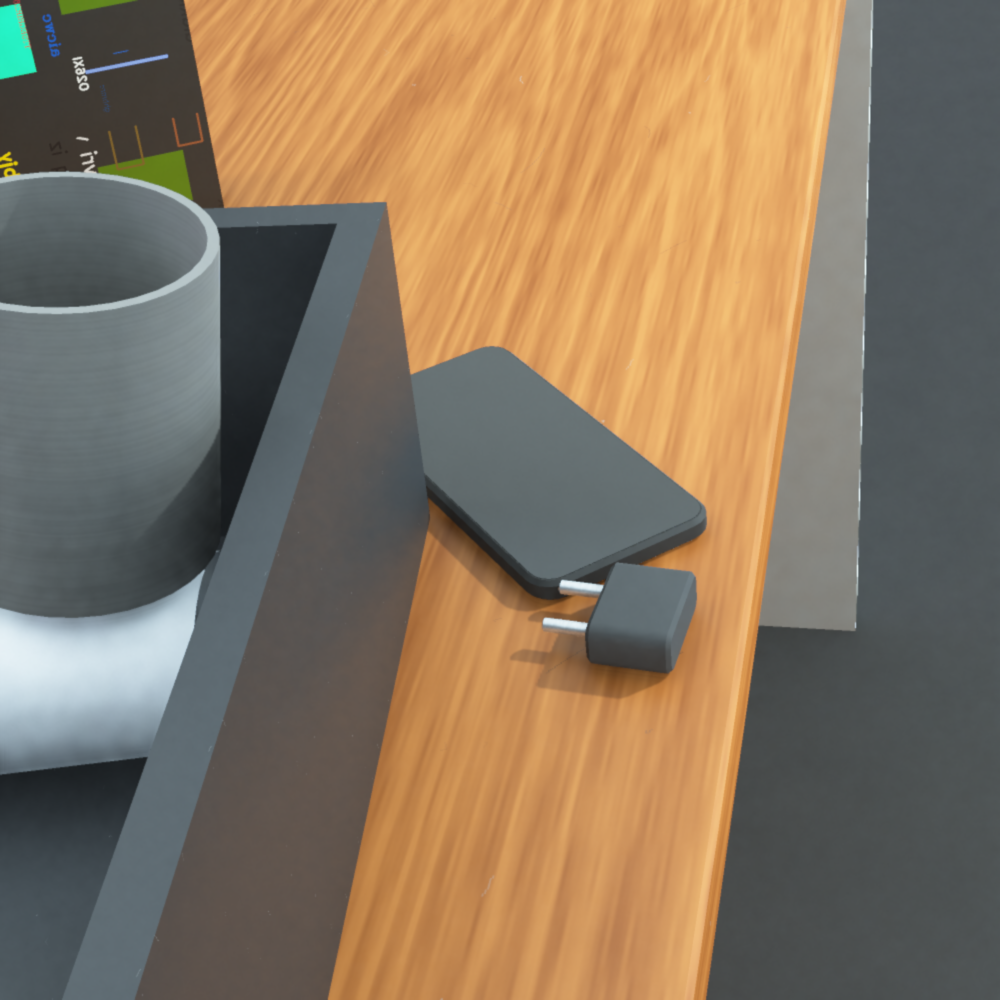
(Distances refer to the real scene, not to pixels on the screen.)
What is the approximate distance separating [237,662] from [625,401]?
31.6 cm

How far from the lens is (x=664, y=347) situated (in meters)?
0.720

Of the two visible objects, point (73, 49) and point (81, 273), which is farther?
point (73, 49)

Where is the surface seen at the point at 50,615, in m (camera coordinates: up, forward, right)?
(-0.030, 0.491, -0.117)

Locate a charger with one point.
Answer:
(633,617)

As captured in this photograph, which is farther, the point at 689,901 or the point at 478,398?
the point at 478,398

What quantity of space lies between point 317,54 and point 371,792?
0.559m

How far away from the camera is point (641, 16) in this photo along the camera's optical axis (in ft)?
3.261

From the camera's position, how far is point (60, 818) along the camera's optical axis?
1.757ft

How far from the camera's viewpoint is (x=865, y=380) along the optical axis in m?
1.789

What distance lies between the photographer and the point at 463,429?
0.671m

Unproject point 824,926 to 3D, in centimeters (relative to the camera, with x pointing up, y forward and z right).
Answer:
(-28.5, 125.3, 21.6)

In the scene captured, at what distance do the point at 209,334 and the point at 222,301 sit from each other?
0.110 meters

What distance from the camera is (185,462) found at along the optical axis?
485 mm

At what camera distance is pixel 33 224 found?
0.506 metres

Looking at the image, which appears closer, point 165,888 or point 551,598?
point 165,888

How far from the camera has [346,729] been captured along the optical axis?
0.505 metres

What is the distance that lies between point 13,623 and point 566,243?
14.23 inches
